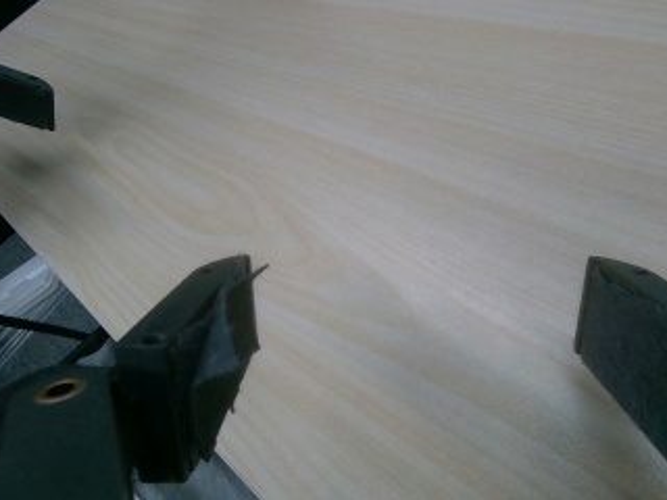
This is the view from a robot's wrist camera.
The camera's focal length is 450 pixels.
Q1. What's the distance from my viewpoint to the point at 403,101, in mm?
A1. Maybe 183 millimetres.

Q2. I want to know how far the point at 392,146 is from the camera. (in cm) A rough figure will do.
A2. Maybe 17 centimetres.

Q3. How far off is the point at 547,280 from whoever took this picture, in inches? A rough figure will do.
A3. I'd estimate 5 inches.

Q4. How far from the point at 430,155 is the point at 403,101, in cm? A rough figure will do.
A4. About 3 centimetres apart.

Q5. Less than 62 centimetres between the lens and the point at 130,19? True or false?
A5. True

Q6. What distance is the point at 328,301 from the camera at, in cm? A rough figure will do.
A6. I'd estimate 15 centimetres.

